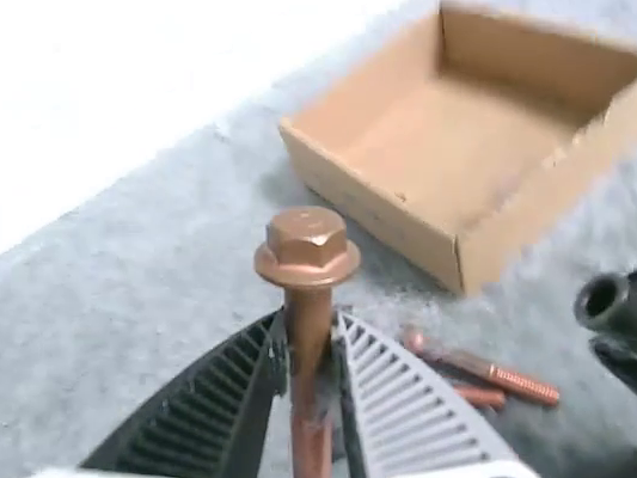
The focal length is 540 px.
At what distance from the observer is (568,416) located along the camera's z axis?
9.09 inches

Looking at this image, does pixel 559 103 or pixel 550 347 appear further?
pixel 559 103

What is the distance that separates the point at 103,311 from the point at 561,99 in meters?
0.33

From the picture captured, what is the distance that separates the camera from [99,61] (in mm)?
403

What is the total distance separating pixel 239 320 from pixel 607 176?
8.87 inches

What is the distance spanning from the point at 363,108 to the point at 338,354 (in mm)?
288

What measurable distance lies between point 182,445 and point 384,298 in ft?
0.72

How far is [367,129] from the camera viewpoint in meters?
0.39

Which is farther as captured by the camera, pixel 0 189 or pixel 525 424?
pixel 0 189

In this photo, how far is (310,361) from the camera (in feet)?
0.40

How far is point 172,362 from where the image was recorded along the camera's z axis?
314mm

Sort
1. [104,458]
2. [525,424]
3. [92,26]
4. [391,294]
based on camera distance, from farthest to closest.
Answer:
[92,26] → [391,294] → [525,424] → [104,458]

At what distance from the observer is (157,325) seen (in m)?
0.34

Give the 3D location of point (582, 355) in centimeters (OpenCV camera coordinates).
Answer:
(11.9, 5.3, 24.6)

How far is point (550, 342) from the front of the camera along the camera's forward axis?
0.25 metres

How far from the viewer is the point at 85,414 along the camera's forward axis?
12.13 inches

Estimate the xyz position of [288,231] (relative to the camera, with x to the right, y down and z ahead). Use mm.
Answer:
(-6, -1, 104)

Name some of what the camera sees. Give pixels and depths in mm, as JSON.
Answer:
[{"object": "copper bolt", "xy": [306, 250], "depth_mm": 103}]
